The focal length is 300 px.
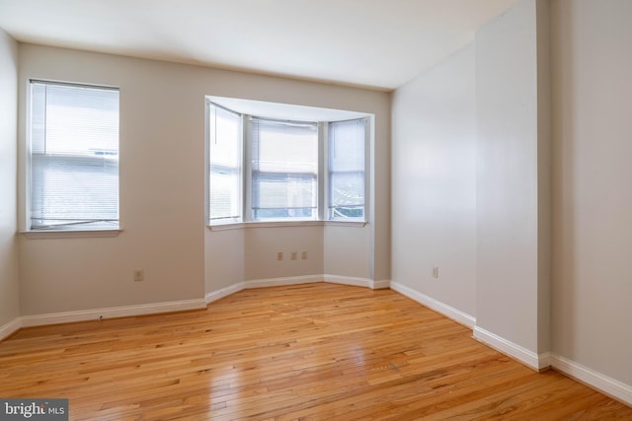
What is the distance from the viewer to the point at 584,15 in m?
1.88

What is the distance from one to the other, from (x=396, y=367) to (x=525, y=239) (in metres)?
1.31

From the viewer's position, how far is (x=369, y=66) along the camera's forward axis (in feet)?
10.7

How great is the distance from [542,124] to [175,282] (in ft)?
11.8

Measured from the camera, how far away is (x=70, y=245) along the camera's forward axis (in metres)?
2.88

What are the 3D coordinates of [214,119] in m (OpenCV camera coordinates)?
(-1.24, -1.12, 3.62)

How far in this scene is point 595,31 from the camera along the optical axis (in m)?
1.83

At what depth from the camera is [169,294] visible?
125 inches

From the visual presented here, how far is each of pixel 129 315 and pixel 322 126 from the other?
338cm

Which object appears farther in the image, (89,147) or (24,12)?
(89,147)

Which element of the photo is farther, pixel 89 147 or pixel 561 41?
pixel 89 147

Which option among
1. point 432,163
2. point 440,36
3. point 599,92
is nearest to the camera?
point 599,92

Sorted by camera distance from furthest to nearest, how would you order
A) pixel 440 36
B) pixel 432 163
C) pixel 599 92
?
pixel 432 163 → pixel 440 36 → pixel 599 92

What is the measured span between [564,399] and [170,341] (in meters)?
2.80

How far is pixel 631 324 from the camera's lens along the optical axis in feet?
5.51

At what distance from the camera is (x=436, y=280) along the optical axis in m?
3.22

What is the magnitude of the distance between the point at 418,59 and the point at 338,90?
1062 mm

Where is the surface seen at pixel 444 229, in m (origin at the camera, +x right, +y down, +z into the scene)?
(1.36, 0.20, 3.11)

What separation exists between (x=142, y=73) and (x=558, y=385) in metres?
4.36

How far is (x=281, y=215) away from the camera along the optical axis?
4320mm

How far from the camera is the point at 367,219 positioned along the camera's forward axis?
13.5 ft

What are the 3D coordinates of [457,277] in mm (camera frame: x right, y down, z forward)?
(1418, 672, 2953)

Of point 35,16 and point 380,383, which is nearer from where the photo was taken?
point 380,383
